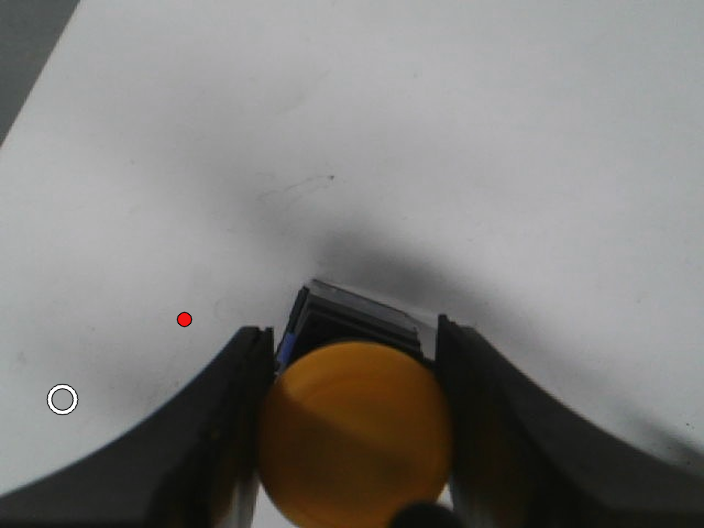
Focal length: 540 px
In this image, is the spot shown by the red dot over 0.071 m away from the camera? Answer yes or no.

Yes

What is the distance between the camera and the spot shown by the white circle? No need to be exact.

Relative to the camera, the spot shown by the white circle sits at a depth of 0.17 m.

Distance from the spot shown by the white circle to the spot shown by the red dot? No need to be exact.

A string stretched from the spot shown by the red dot to the spot shown by the white circle would measure 0.05 m.

